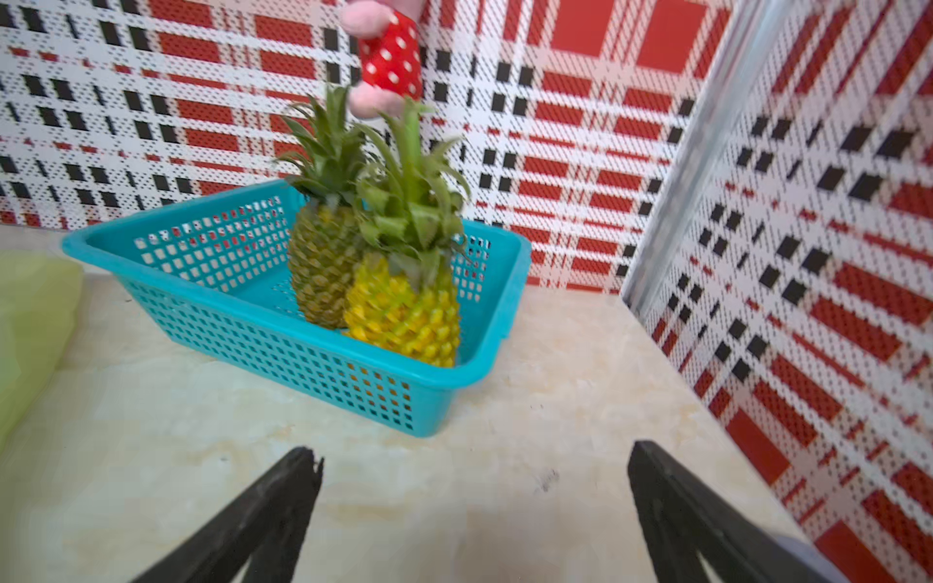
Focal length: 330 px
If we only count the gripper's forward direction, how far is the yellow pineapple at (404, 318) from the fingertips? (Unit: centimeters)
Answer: 14.2 cm in the pointing direction.
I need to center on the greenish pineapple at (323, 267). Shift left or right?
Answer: I'm going with left.
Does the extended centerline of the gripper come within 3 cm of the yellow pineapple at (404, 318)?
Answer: No
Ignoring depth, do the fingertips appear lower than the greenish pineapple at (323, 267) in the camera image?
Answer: Yes.
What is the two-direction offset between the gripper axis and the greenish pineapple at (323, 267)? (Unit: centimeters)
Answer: Move 14.9 cm to the left and 4.2 cm down.
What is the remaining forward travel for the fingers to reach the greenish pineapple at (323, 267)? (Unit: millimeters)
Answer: The greenish pineapple at (323, 267): 237 mm.
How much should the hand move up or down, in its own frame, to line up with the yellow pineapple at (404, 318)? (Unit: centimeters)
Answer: For the arm to point straight at the yellow pineapple at (404, 318), its up/down shift in the gripper's own frame is 3.9 cm down.
